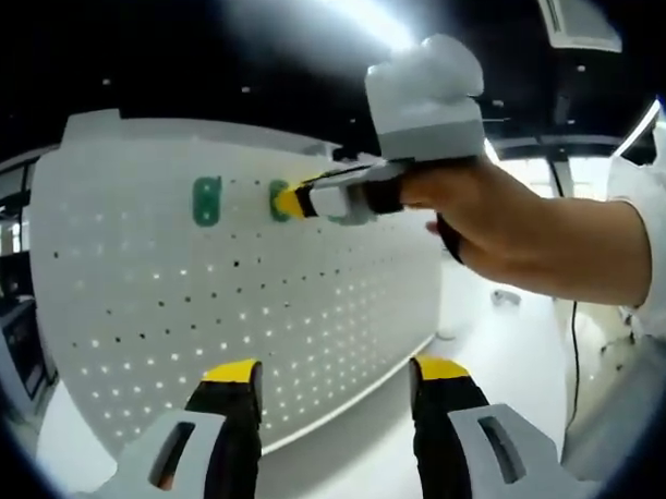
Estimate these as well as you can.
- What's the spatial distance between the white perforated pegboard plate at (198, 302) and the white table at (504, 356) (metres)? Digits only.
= 0.563
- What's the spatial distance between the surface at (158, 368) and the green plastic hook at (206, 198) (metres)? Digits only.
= 0.165
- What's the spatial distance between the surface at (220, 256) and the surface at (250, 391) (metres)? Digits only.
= 0.150
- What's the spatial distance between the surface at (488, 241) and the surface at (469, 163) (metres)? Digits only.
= 0.045
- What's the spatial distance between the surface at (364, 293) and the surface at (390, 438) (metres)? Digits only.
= 0.223
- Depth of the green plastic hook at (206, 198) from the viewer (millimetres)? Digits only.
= 183
